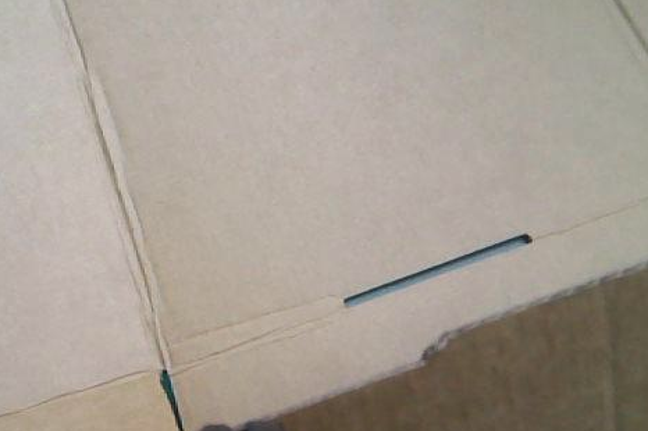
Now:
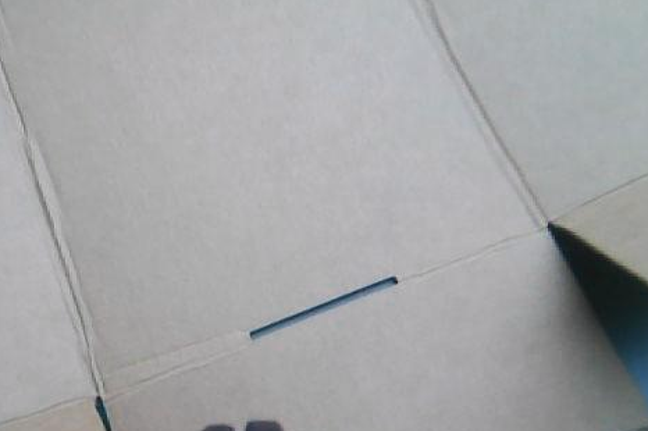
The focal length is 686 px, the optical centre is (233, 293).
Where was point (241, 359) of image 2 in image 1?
[333, 329]
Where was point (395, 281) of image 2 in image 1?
[528, 240]
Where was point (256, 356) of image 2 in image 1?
[352, 326]
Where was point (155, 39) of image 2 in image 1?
out of view
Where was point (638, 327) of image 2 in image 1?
out of view
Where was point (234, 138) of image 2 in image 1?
[328, 70]
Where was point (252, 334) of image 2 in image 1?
[347, 301]
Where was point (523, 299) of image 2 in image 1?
out of view
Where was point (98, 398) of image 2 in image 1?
[163, 371]
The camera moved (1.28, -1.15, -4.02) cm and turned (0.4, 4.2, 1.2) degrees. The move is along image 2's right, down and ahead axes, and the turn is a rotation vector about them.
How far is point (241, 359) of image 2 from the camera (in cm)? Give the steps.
Same point in image 1: (333, 329)
Lens distortion: small
Corrected for the turn = (333, 329) rotated by (-0.4, -4.2, -1.2) degrees = (283, 332)
Parallax in x = 283 − 241 = 42 px
Pixels from centre = 283 − 233 = 50 px
Depth = (focal length × move right − pixels from centre × move ahead) ÷ parallax = (686 × 1.28 − 50 × (-4.02)) ÷ 42 = (878.08 − (-201)) ÷ 42 = 1079.08 ÷ 42 = 25.7 cm
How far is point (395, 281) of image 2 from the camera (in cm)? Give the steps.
Same point in image 1: (528, 240)
Lens distortion: small
Corrected for the turn = (528, 240) rotated by (-0.4, -4.2, -1.2) degrees = (469, 241)
Parallax in x = 469 − 395 = 74 px
Pixels from centre = 469 − 233 = 236 px
Depth = (focal length × move right − pixels from centre × move ahead) ÷ parallax = (686 × 1.28 − 236 × (-4.02)) ÷ 74 = (878.08 − (-948.72)) ÷ 74 = 1826.8 ÷ 74 = 24.7 cm
